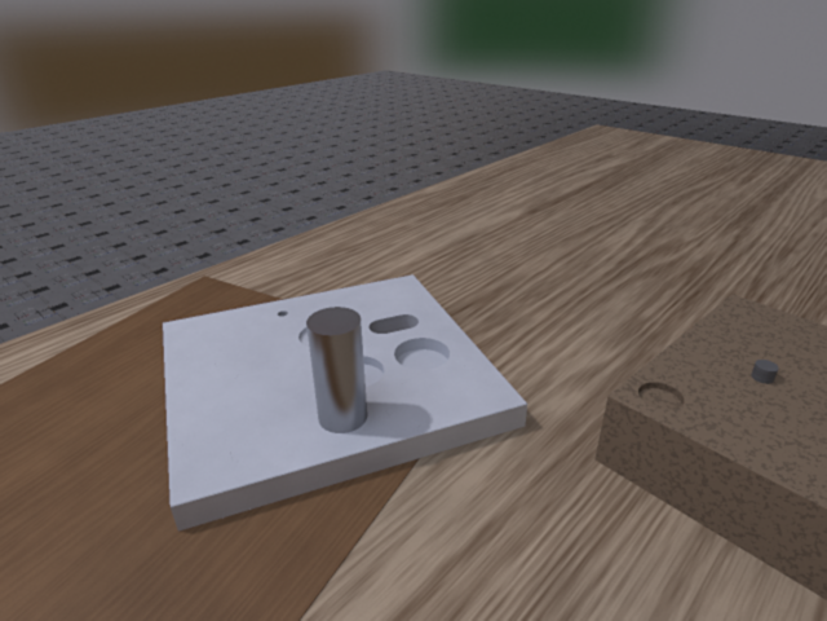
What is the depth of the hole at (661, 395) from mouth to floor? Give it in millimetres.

5

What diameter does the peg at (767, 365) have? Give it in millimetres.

12

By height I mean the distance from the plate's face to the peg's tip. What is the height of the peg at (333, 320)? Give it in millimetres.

70

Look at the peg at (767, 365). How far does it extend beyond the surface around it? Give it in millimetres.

9

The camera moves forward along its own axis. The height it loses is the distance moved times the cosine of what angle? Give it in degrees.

59

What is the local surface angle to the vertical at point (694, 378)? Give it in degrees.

90

